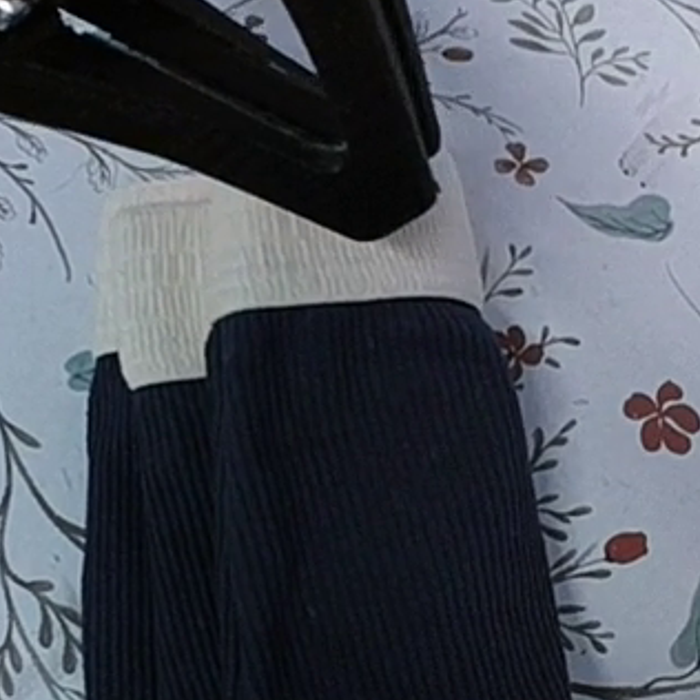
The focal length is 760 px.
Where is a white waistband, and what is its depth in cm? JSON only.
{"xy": [278, 278], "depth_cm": 12.9}
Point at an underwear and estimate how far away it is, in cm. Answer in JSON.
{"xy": [311, 588], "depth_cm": 11.9}
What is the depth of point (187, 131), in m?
0.10
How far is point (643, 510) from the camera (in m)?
0.14
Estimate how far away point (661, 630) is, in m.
0.14
